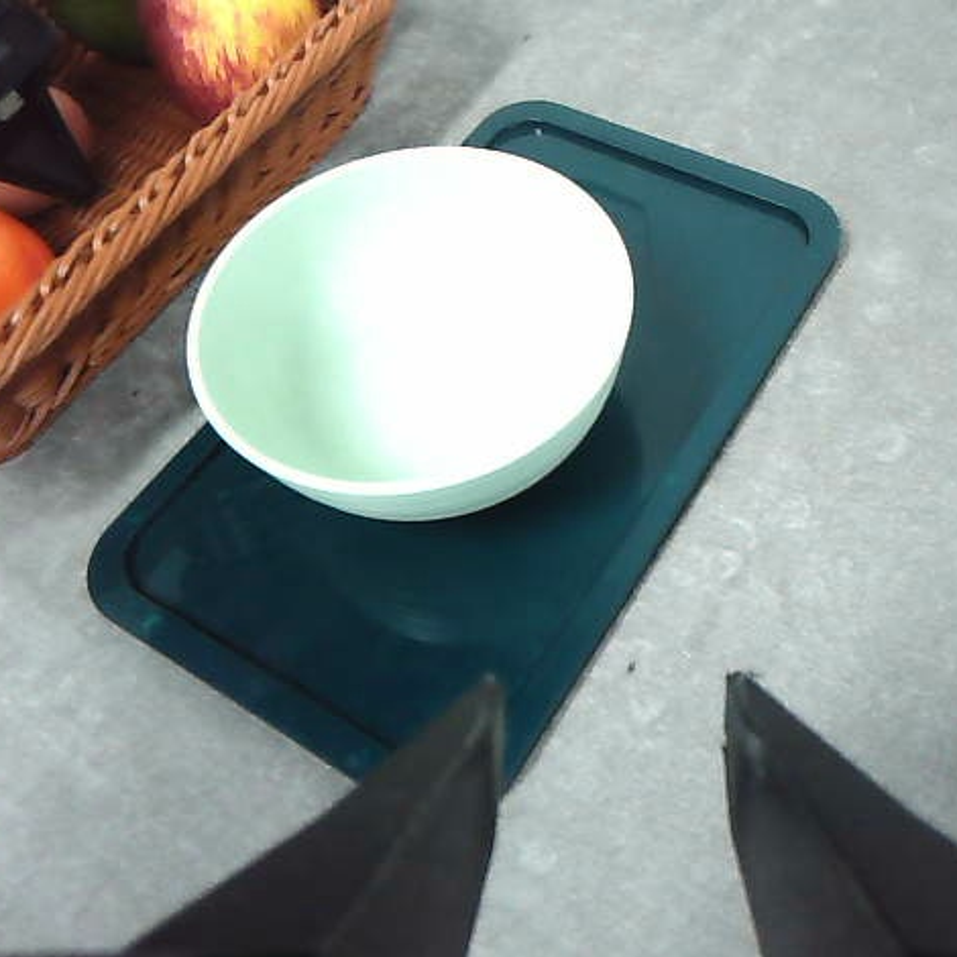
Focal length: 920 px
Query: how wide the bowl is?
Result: 129 mm
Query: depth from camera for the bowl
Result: 326 mm
